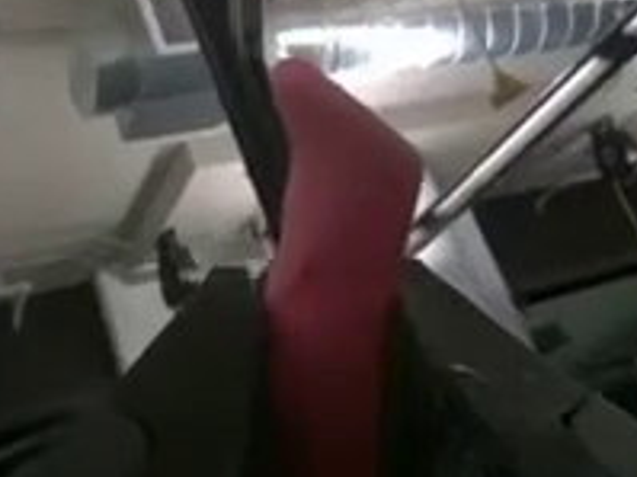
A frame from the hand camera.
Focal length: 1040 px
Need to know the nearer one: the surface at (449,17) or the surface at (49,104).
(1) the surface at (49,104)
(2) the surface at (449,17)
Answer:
2
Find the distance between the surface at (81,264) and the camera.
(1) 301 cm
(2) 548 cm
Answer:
2
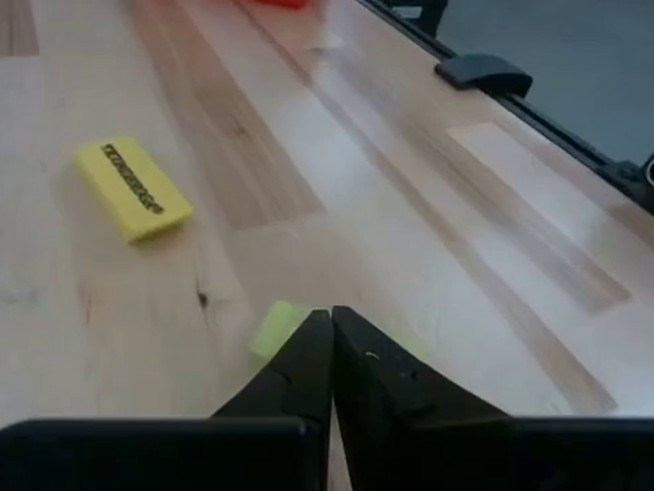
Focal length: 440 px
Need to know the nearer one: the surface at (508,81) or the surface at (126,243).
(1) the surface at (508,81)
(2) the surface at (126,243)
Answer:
2
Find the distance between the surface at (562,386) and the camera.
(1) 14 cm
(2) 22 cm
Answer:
1
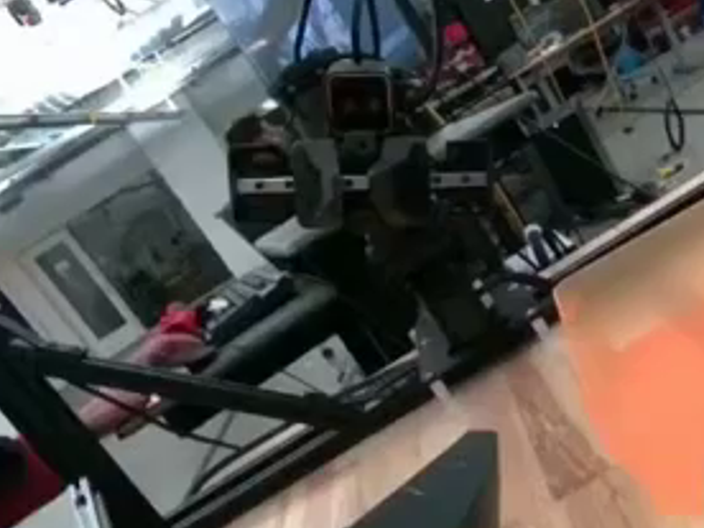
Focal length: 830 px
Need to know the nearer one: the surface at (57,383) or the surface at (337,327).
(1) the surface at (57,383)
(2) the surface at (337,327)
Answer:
1
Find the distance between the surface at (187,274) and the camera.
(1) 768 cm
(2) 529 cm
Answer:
2
